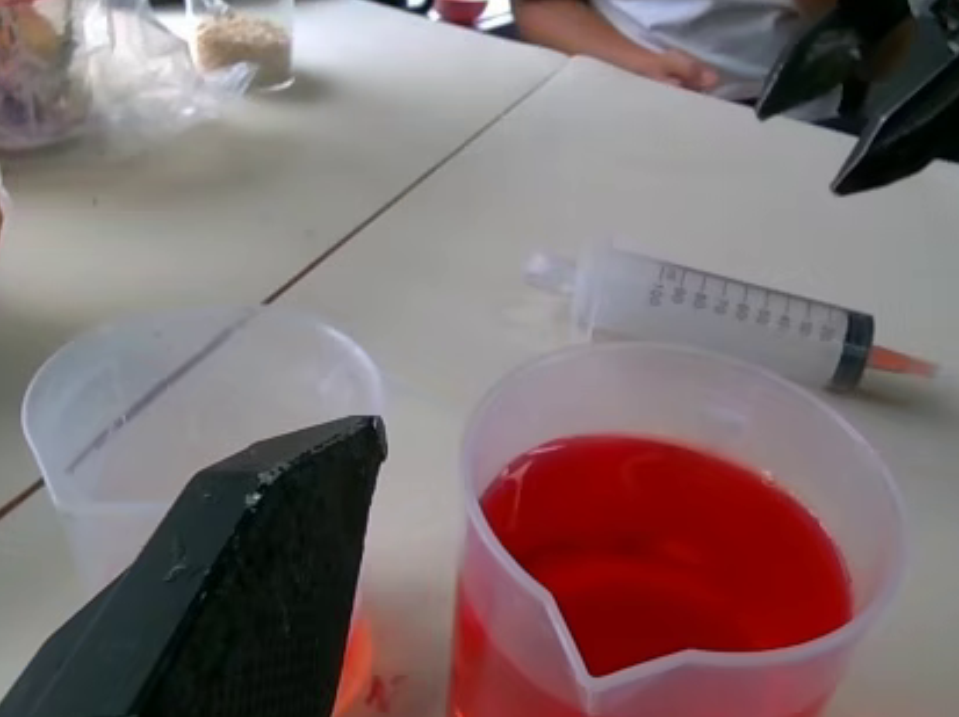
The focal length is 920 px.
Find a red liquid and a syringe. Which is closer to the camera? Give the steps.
Red liquid: at (667, 551), depth ≈ 24.1 cm
Syringe: at (625, 295), depth ≈ 39.7 cm
Depths: 24.1 < 39.7
Answer: red liquid
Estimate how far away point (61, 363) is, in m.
0.209
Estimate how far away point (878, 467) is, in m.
0.207
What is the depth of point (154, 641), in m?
0.060
